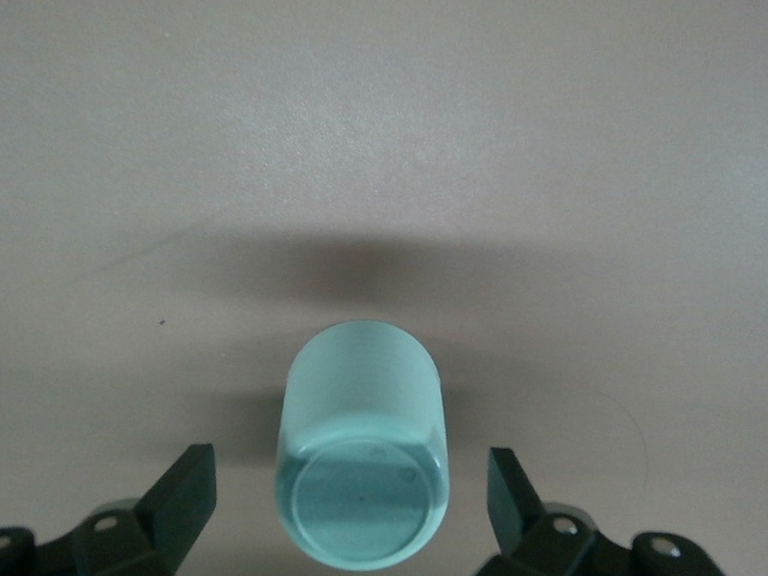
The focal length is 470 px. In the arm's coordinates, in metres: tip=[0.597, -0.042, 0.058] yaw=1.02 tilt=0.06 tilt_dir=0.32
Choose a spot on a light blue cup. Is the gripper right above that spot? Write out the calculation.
Light blue cup: at (361, 486)
Spot straight below the gripper: (356, 458)
Offset right in the image ≈ 0.003 m
Offset up in the image ≈ 0.005 m, after correcting for the viewing angle (in raw pixels, the point is below the landing spot)
Image right, in the arm's axes = (cos(yaw), sin(yaw)) = (cos(1.02), sin(1.02)) = (0.523, 0.852)
Image up, in the arm's axes = (-sin(yaw), cos(yaw)) = (-0.852, 0.523)
Move = offset right × image right + offset up × image up = 0.003 × (0.523, 0.852) + 0.005 × (-0.852, 0.523) = (-0.003, 0.005) m
Goal = tip + move = (0.597, -0.042) + (-0.003, 0.005) = (0.594, -0.037) m
Distance to move = √((-0.003)² + 0.005²) = 0.006 m
Lined up (within 0.02 m)? 0.006 < 0.02, so yes
